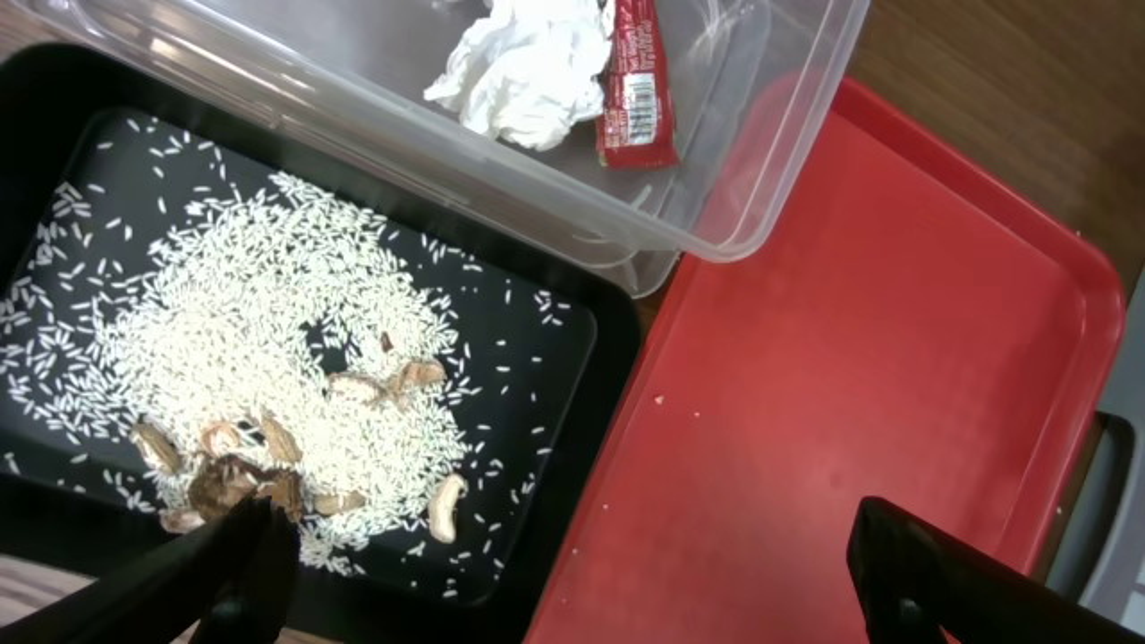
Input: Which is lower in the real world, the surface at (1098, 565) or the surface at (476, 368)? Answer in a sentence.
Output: The surface at (476, 368) is lower.
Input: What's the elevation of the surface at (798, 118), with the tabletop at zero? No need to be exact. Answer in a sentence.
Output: It's 98 mm up.
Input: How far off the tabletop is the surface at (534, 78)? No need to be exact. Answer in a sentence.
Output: Its height is 34 mm.
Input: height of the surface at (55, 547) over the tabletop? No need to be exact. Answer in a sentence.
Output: Its height is 18 mm.
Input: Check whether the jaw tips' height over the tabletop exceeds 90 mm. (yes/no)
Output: yes
